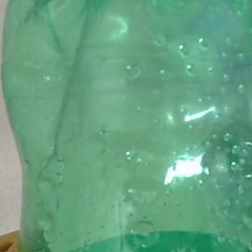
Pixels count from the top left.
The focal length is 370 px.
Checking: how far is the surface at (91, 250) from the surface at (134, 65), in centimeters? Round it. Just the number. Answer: 3
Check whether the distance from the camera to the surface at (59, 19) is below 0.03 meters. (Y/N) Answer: N
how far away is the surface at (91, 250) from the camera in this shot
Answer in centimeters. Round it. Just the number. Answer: 6
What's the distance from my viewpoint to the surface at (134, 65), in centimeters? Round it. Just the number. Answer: 7
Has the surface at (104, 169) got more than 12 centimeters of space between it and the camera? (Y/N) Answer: N
